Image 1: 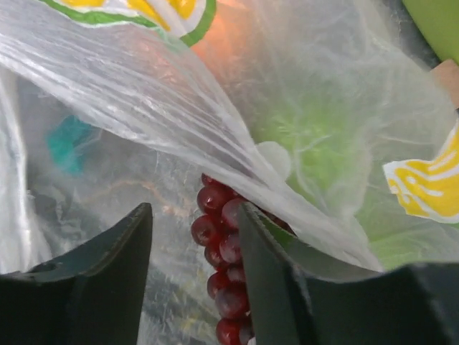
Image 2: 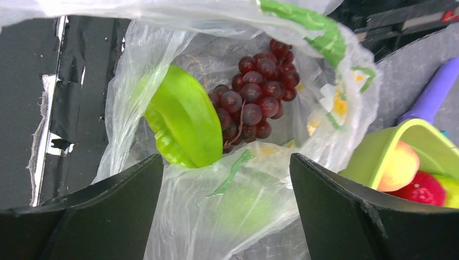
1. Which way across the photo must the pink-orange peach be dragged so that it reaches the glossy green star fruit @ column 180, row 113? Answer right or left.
left
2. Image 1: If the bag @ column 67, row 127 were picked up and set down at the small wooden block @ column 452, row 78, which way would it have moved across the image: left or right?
right
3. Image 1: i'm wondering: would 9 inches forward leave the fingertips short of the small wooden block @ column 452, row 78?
No
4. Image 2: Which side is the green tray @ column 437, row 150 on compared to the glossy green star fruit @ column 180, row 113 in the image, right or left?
right
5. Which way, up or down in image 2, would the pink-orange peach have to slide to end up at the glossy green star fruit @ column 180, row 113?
up
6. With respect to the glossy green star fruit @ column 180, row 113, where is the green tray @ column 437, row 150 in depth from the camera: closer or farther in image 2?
farther
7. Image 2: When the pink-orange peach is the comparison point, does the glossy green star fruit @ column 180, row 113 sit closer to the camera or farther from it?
closer
